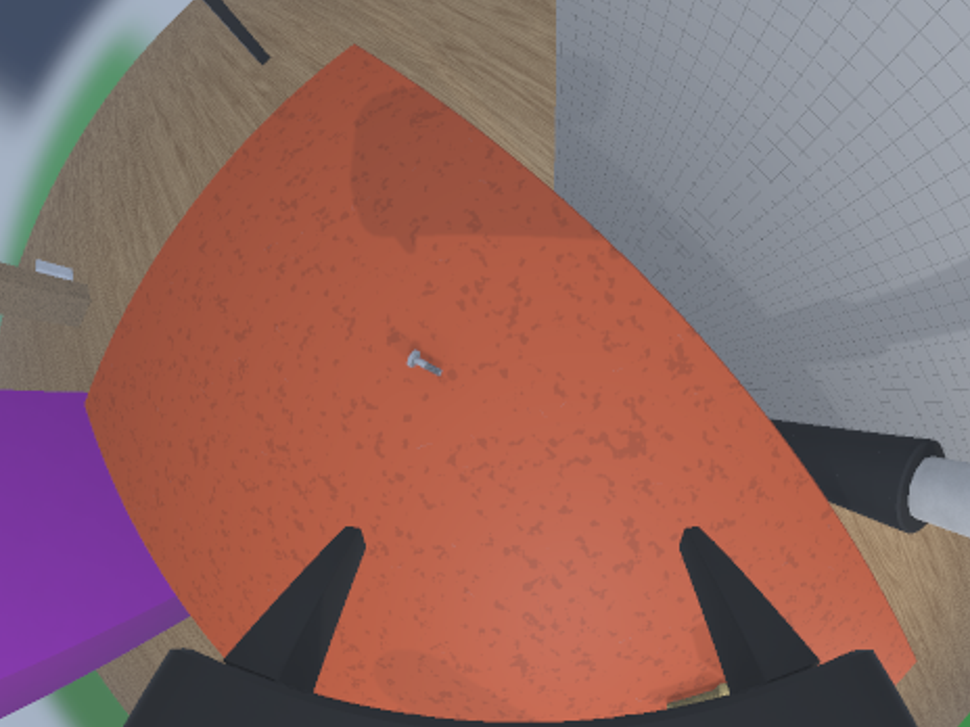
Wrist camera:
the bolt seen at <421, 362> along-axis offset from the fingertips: 16 cm
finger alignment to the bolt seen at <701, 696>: Right by 16 cm, then down by 25 cm
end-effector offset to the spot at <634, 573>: Right by 8 cm, then down by 13 cm, then forward by 10 cm
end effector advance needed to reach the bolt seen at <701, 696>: 4 cm
